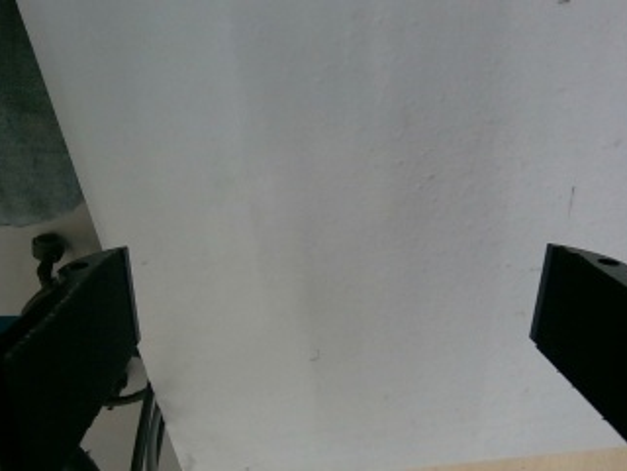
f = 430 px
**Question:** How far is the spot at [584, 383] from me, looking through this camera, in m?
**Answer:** 0.087 m

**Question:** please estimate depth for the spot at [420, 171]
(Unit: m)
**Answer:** 0.202 m

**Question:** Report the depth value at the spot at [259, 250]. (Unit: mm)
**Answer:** 213 mm

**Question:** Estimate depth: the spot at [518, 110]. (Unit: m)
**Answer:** 0.194 m

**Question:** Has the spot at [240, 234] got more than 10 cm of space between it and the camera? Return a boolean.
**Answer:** true

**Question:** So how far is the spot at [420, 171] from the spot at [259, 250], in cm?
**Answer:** 8.6 cm

